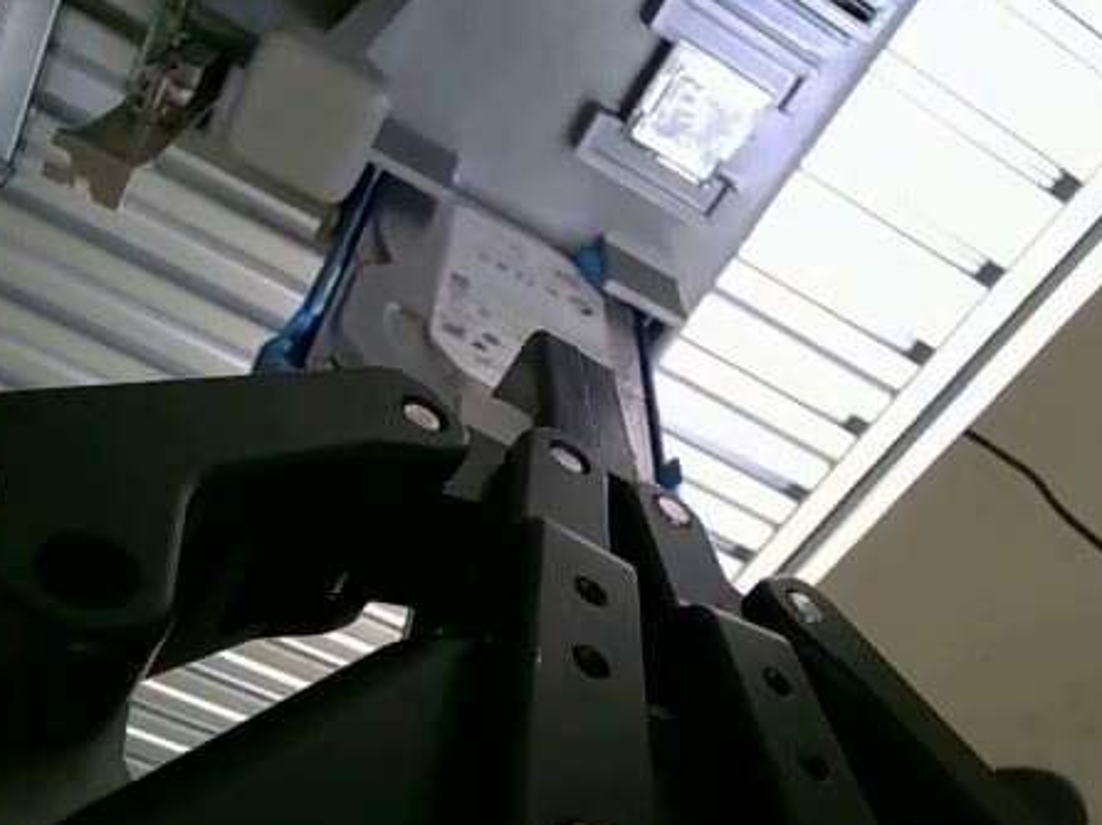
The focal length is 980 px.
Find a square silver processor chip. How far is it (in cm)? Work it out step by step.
Position in the image: (700, 109)
Edge pixels: (664, 162), (727, 68)
Span in pixels = √((727 − 664)² + (162 − 68)²) = 113 px
Real span ≈ 3.6 cm
Distance from the camera = focal length × real span / span in pixels = 980 × 3.6 / 113 = 31.2 cm
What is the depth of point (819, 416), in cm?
40.7
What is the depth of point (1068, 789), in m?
1.75
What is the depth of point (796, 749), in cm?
8.3
